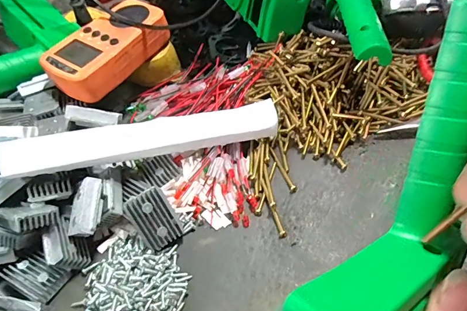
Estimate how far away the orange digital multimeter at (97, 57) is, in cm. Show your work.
Edges: (55, 85), (163, 11)
Actual size ≈ 13.5 cm
Size in pixels = √((163 − 55)² + (85 − 11)²) = 131 px
Focal length ≈ 350 px
Depth = focal length × actual size / size in pixels = 350 × 13.5 / 131 = 36.1 cm
